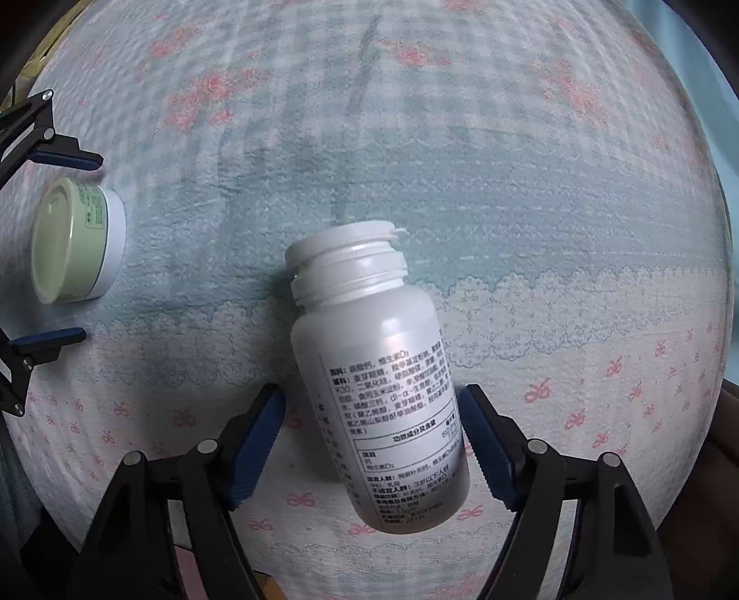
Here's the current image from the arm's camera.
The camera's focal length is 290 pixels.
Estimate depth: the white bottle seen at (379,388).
about 71 mm

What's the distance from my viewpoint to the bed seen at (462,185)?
about 104 mm

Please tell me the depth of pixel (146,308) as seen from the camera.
about 112 mm

